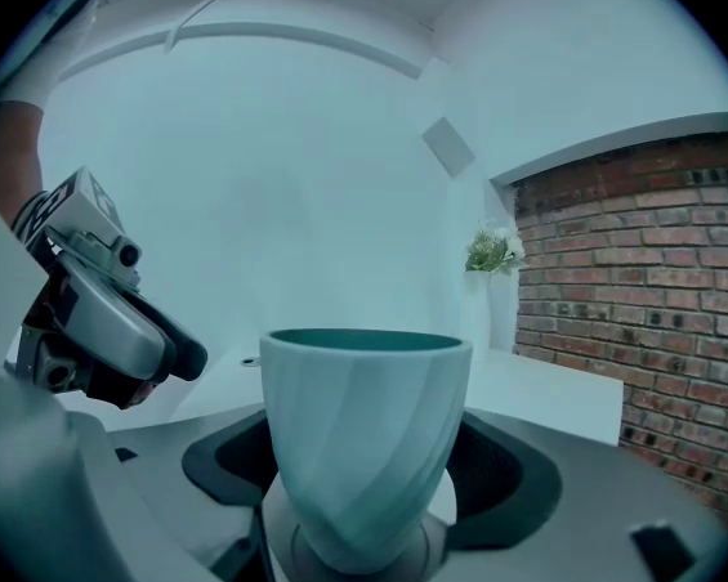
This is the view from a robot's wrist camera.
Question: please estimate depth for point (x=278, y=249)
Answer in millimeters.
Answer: 519 millimeters.

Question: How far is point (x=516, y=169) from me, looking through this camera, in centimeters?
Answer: 54.0 centimeters.

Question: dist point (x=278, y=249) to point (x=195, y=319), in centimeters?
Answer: 30.9 centimeters.

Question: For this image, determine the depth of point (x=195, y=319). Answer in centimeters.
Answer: 43.3 centimeters.

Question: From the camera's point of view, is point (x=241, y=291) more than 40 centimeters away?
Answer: Yes.

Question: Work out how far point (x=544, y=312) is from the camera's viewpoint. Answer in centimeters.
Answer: 55.5 centimeters.

